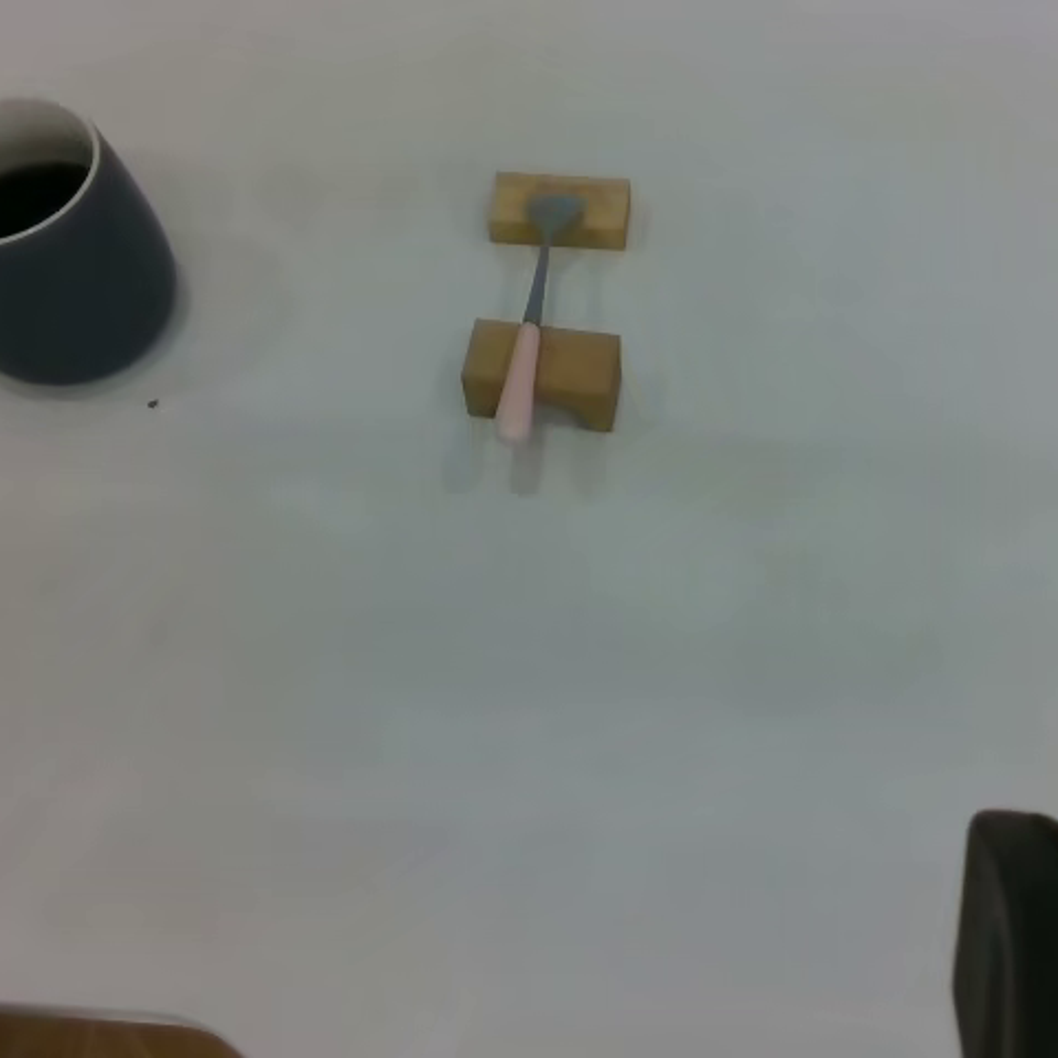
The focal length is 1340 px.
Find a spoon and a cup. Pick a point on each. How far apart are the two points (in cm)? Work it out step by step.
Spoon: pixel (525, 331), depth ≈ 53.2 cm
Cup: pixel (47, 254), depth ≈ 49.9 cm
Offset in the image plane ≈ 17.5 cm
Depth offset = 53.2 − 49.9 = 3.3 cm
Straight-line distance = √(offset in the image plane² + depth offset²) = √(17.5² + 3.3²) = 17.8 cm
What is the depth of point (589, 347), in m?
0.534
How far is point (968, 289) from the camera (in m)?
0.586
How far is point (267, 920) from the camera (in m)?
0.454
